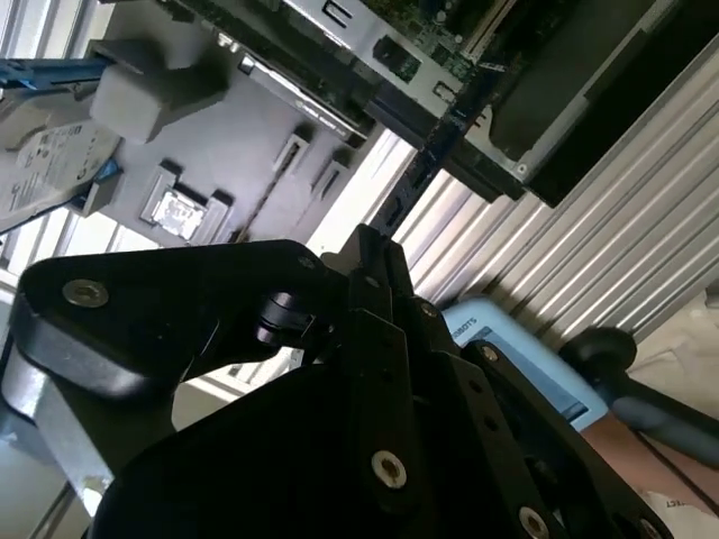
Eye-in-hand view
**Question:** Camera-to-pixel 661,254 range? Use cm. Digits only.
**Answer:** 41.1

**Question:** Camera-to-pixel 462,190 range? Use cm. Digits only.
**Answer:** 38.0

**Question:** Camera-to-pixel 34,64 range? Use cm. Digits only.
**Answer:** 23.0

